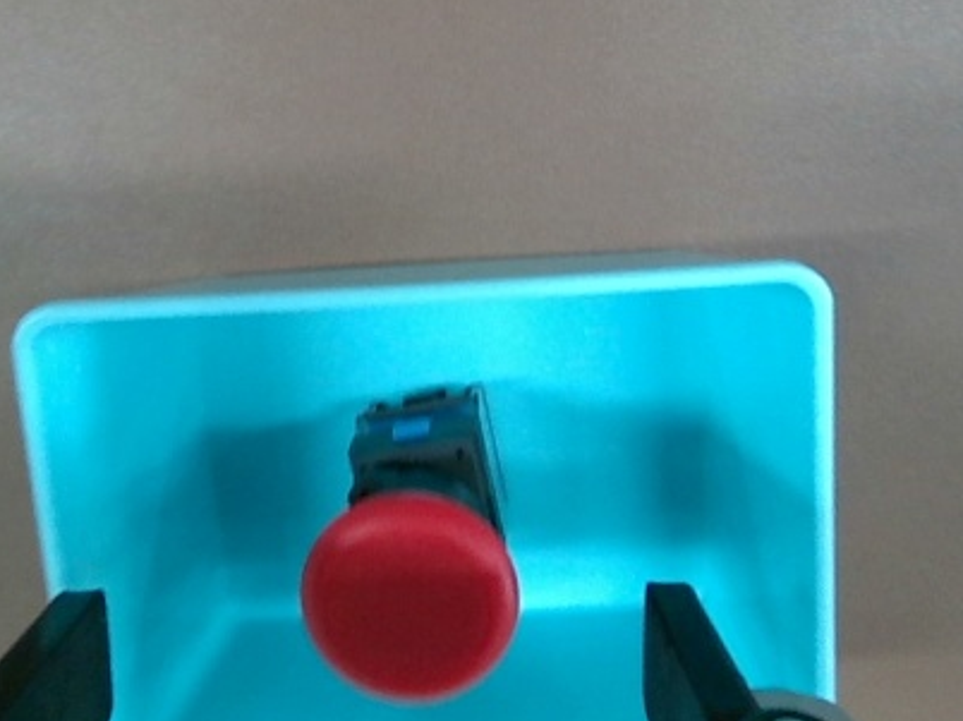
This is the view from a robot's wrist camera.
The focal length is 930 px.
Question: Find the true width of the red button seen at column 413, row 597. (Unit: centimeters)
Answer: 3.7

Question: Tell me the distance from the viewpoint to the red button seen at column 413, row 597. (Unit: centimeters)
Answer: 15.8

